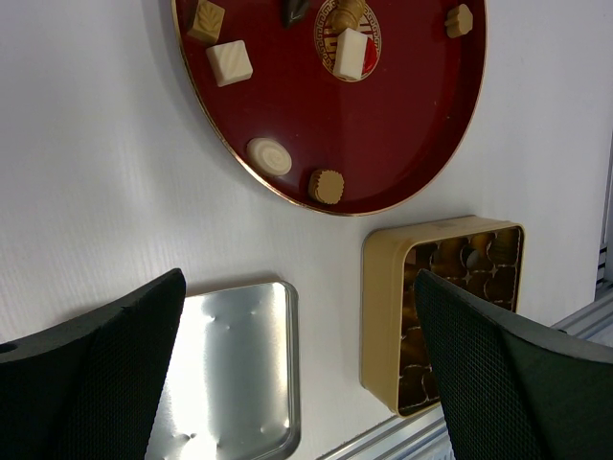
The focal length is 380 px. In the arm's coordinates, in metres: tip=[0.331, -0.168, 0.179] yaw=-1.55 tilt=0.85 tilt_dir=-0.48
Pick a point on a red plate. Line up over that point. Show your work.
Red plate: at (390, 128)
Going straight down, the gripper lands at: (199, 227)
Offset right in the image ≈ 0.183 m
Offset up in the image ≈ 0.083 m
Image right, in the arm's axes = (cos(yaw), sin(yaw)) = (cos(-1.55), sin(-1.55)) = (0.021, -1.000)
Image up, in the arm's axes = (-sin(yaw), cos(yaw)) = (1.000, 0.021)
Move = offset right × image right + offset up × image up = 0.183 × (0.021, -1.000) + 0.083 × (1.000, 0.021) = (0.087, -0.181) m
New position = tip + move = (0.331, -0.168) + (0.087, -0.181) = (0.418, -0.349) m
Length of the move = √(0.087² + (-0.181)²) = 0.201 m
Lined up before moving (within 0.02 m)? 0.201 ≥ 0.02, so no
